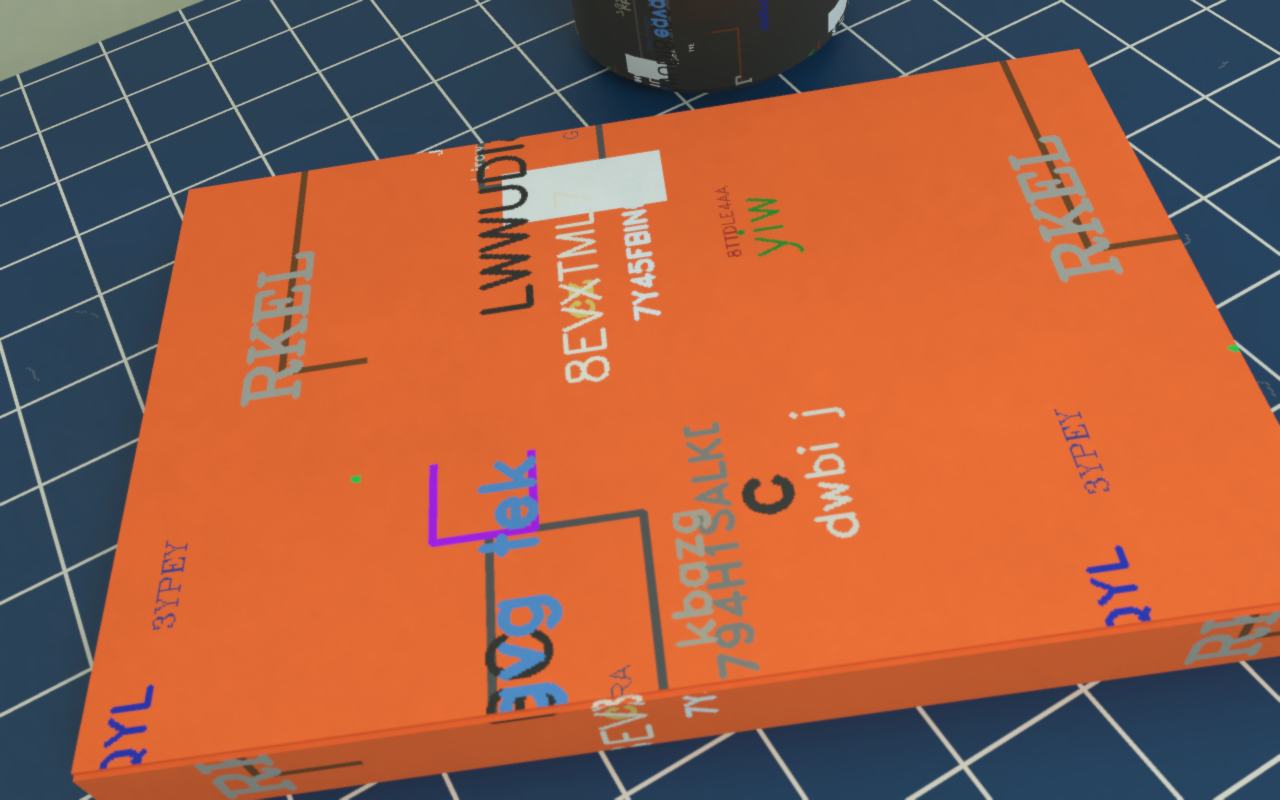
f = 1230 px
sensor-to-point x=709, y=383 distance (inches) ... 9.5
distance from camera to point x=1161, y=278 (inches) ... 9.6
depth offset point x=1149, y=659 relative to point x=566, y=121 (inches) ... -4.6
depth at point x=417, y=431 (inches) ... 9.5
